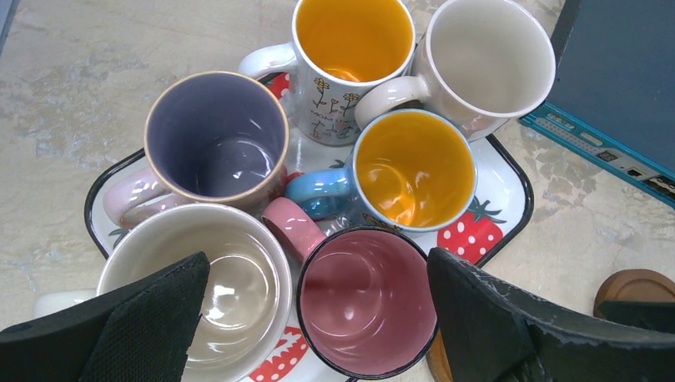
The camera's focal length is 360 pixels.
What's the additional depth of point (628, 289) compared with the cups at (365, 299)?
5.0 cm
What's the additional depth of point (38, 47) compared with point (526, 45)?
8.4 cm
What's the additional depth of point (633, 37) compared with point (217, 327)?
10.7 cm
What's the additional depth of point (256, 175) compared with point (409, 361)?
12.3 cm
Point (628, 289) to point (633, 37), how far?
27.3 cm
